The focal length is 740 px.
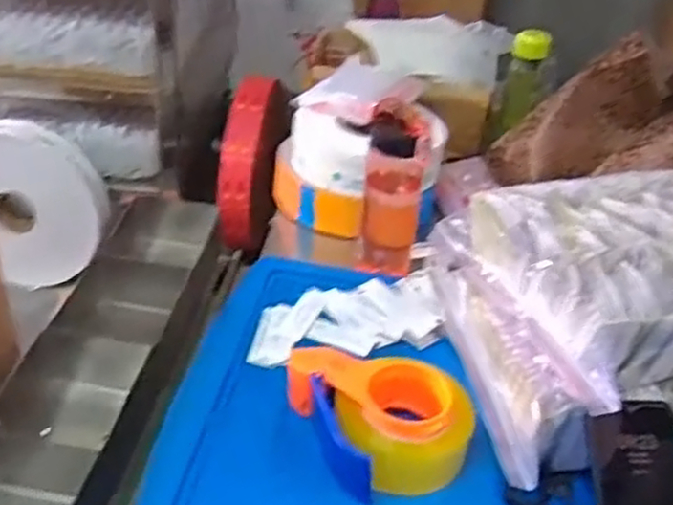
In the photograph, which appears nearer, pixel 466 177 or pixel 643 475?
pixel 643 475

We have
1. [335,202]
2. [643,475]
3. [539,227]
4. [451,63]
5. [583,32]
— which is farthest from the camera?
[583,32]

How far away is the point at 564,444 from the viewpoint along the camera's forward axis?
25.19 inches

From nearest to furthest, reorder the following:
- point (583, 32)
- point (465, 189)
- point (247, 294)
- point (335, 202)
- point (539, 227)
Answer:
1. point (539, 227)
2. point (247, 294)
3. point (335, 202)
4. point (465, 189)
5. point (583, 32)

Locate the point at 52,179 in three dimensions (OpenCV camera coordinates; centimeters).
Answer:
(-56.0, -14.4, 143.0)

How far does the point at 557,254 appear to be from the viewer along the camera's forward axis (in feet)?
2.09

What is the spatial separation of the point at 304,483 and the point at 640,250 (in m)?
0.36

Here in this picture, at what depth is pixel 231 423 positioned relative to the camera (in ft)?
2.35

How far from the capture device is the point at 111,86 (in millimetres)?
1445

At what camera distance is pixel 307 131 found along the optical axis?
3.458ft

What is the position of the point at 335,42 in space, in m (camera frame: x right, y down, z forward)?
(-0.004, -0.405, 1.413)

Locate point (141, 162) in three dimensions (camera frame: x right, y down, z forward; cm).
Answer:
(-40.8, -18.8, 151.8)

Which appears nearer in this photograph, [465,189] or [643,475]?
[643,475]

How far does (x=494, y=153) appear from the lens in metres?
1.12

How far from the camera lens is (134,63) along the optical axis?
55.75 inches

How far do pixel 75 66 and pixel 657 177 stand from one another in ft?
3.58

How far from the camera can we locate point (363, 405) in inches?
26.17

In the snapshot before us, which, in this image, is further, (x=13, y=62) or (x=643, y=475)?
(x=13, y=62)

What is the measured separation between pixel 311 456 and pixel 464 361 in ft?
0.60

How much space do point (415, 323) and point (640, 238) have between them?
0.26 m

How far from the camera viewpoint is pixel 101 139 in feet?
4.92

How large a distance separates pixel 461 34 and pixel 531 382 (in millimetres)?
810

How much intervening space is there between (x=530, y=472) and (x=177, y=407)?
1.094ft
